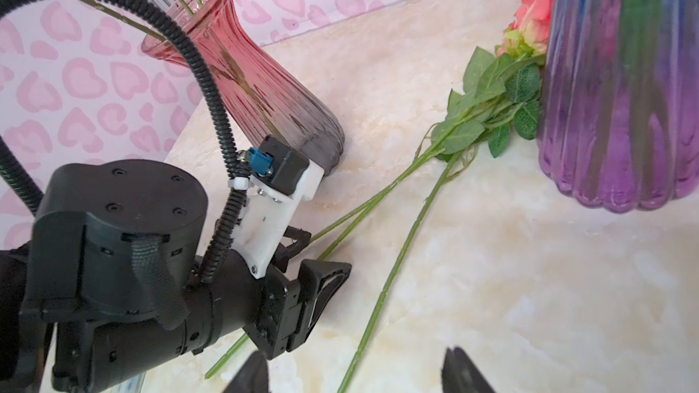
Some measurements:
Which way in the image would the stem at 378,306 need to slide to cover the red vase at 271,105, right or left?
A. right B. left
B
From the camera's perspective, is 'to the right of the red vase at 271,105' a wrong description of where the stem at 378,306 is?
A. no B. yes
A
